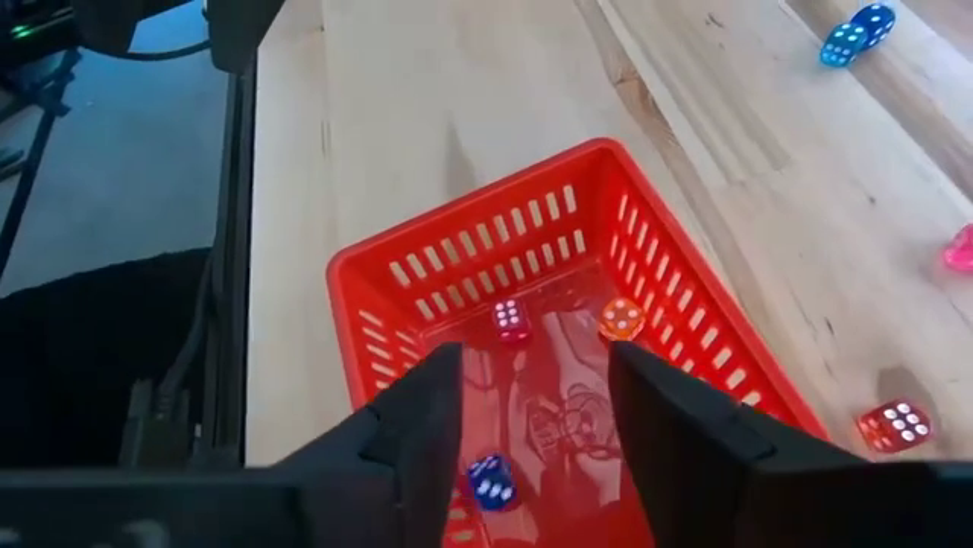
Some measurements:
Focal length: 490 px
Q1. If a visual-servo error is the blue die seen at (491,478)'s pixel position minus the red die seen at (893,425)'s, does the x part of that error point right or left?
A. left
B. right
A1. A

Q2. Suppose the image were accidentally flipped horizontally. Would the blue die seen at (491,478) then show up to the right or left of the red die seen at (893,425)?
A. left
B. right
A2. B

